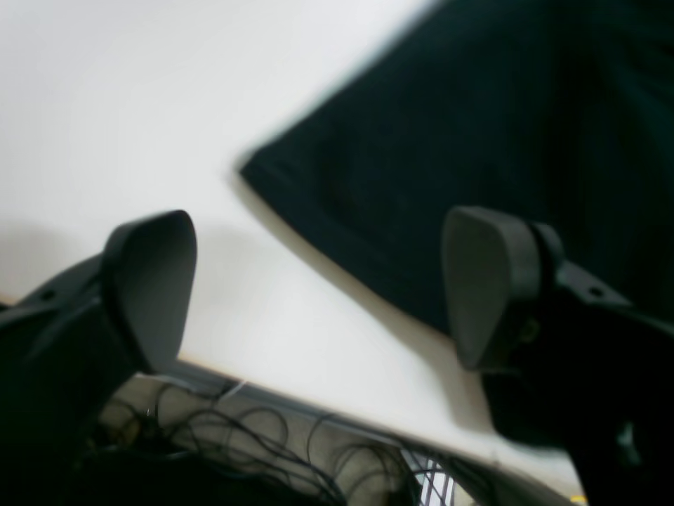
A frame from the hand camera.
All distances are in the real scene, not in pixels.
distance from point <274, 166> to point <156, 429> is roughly 84 centimetres
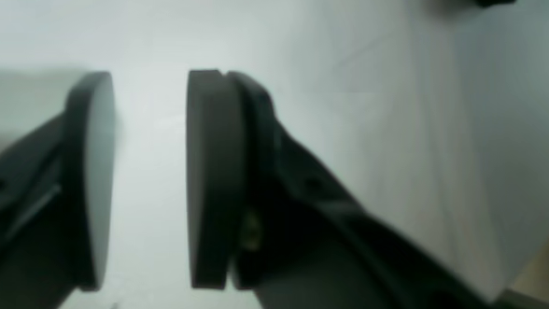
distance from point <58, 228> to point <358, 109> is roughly 12 centimetres
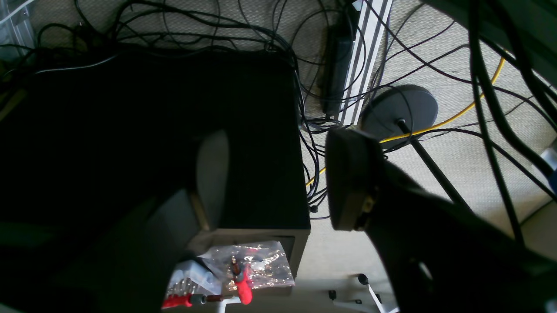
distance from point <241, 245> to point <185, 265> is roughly 9 centimetres
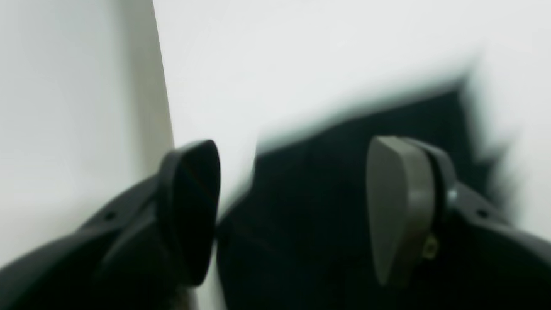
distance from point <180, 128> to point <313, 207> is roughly 16 centimetres
